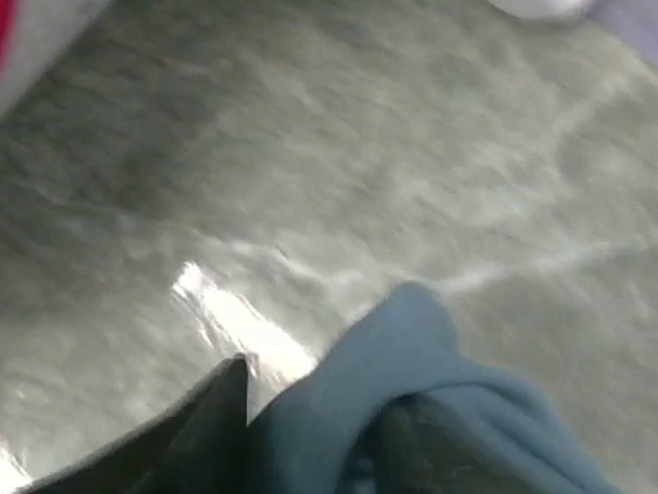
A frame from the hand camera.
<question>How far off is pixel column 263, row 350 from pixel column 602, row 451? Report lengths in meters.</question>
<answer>The distance is about 0.132 meters.</answer>
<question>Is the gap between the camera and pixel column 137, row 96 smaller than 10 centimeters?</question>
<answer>No</answer>
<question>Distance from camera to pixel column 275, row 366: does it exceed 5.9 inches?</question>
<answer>Yes</answer>
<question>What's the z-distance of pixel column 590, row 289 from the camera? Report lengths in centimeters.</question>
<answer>About 25.5 centimeters.</answer>
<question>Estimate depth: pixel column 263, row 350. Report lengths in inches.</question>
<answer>Somewhere near 9.9 inches.</answer>
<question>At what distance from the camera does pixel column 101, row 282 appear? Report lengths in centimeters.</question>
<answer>25.8 centimeters from the camera.</answer>
